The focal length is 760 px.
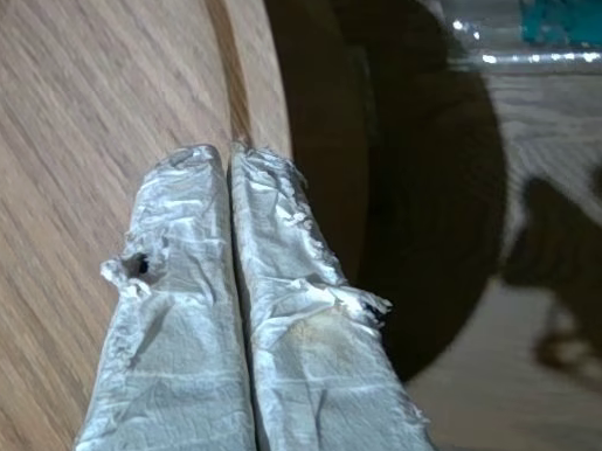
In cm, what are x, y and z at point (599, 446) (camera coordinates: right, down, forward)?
(29.1, 22.2, 82.0)

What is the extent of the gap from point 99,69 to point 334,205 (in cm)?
7.3

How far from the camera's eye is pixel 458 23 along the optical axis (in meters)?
0.755

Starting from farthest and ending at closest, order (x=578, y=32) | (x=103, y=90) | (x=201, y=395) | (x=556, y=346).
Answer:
(x=556, y=346)
(x=578, y=32)
(x=103, y=90)
(x=201, y=395)

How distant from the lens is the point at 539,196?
31.08 inches

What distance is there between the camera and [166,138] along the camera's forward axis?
19.7cm

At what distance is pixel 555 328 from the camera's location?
0.809 meters

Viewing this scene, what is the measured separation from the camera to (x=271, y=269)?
95 mm

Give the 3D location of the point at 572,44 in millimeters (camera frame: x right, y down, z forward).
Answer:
(230, -158, 706)

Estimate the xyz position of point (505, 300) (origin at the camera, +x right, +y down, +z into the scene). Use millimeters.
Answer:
(201, 77, 814)

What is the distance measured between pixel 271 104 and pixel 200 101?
2.1cm

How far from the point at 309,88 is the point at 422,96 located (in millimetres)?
622

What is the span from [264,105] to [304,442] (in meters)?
0.119

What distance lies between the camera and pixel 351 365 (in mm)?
85

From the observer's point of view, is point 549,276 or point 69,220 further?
point 549,276

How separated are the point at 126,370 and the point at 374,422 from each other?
0.087 ft

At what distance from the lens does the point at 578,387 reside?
0.814 metres

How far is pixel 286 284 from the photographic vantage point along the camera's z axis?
0.093m

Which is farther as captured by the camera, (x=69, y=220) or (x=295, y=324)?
(x=69, y=220)

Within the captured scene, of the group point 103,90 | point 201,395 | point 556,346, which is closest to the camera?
point 201,395

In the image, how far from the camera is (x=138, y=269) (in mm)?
92

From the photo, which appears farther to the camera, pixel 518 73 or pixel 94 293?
pixel 518 73
